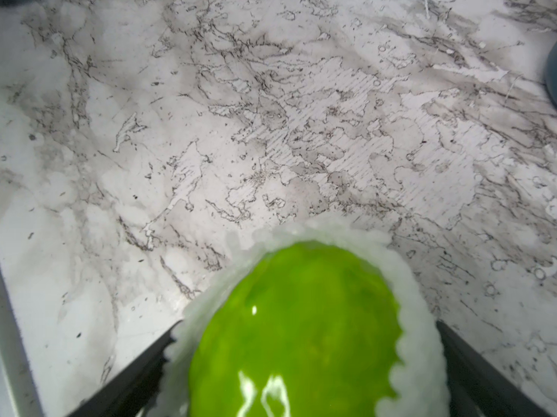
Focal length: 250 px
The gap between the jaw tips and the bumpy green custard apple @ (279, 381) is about 4.1 centimeters.
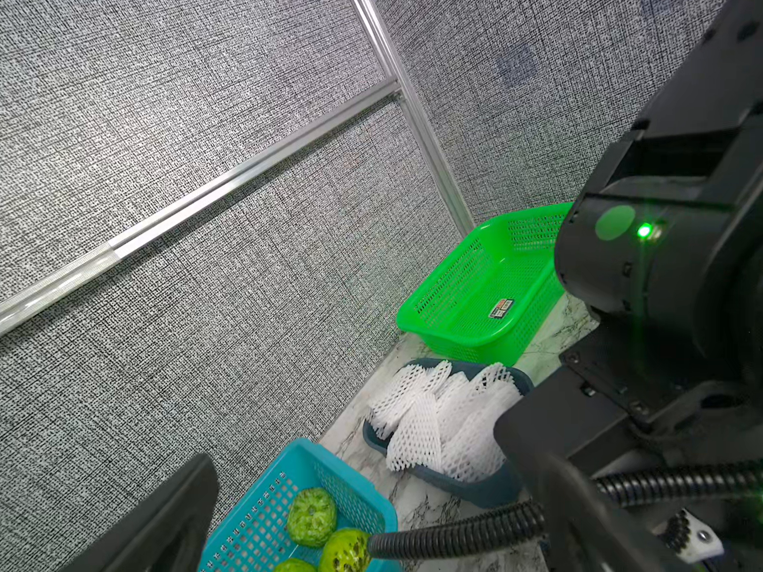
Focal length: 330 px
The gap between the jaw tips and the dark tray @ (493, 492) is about 32.9 centimeters.
